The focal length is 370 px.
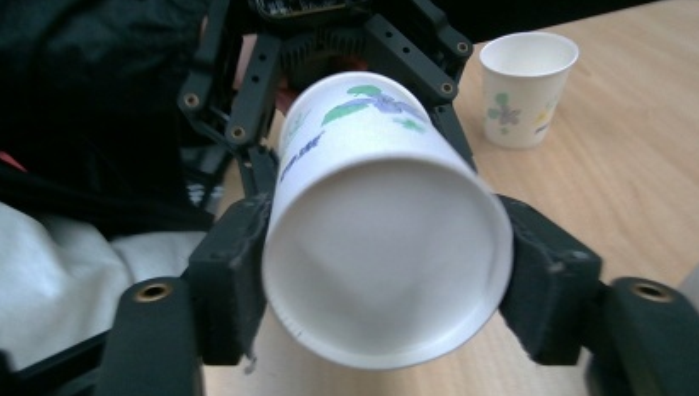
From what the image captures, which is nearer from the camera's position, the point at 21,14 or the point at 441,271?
the point at 441,271

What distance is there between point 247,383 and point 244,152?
0.559ft

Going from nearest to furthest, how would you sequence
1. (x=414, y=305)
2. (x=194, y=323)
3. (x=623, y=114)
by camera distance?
(x=194, y=323) → (x=414, y=305) → (x=623, y=114)

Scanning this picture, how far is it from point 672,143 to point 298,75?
1.052 feet

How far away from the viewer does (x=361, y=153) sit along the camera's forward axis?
68 mm

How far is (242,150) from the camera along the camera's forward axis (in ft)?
0.45

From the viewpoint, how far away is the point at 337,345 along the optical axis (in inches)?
3.27

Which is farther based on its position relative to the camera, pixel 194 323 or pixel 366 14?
pixel 366 14

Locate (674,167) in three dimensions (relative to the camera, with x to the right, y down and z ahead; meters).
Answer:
(0.255, -0.024, 0.291)

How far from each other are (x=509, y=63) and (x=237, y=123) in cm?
28.2

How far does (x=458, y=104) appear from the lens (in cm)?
39.9

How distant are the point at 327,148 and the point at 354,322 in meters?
0.04

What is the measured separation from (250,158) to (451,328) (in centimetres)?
9.2

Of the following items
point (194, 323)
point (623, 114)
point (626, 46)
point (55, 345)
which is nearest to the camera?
point (194, 323)

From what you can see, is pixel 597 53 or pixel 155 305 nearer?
pixel 155 305

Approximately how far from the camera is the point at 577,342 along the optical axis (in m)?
0.07

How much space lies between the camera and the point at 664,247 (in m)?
0.25

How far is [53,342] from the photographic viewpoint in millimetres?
244

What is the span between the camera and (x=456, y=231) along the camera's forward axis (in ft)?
0.25

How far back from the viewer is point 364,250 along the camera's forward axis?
3.03 inches

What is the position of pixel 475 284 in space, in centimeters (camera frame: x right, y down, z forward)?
(2.8, 1.9, 8.2)

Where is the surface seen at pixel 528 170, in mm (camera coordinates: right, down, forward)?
(152, -23, 316)

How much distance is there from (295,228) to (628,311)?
6.0 centimetres
